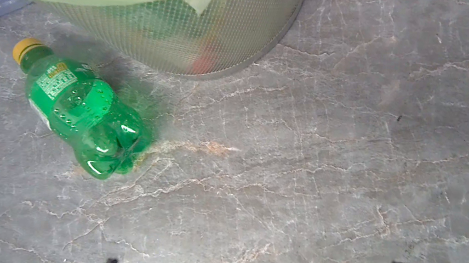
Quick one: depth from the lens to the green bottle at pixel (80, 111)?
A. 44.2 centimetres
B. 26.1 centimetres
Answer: B
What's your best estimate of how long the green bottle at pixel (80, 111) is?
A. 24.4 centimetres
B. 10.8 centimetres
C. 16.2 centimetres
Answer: C
